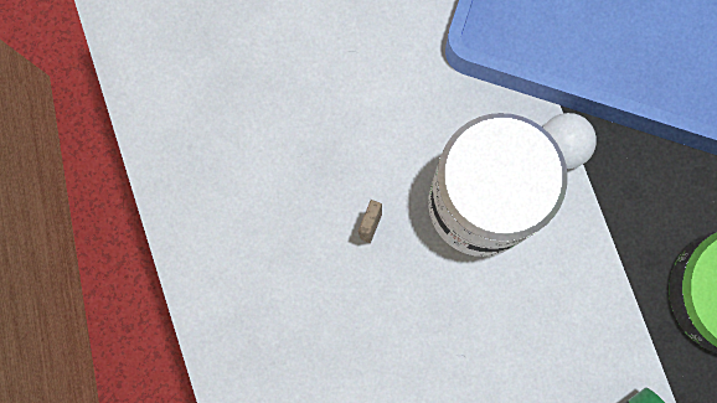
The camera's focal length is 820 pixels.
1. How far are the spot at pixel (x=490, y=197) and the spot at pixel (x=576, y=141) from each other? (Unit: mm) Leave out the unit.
110
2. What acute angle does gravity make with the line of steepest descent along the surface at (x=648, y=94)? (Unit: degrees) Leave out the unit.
90
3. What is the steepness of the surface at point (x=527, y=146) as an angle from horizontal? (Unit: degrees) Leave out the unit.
0
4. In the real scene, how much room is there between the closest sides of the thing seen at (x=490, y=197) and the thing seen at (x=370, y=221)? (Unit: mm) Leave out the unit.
32
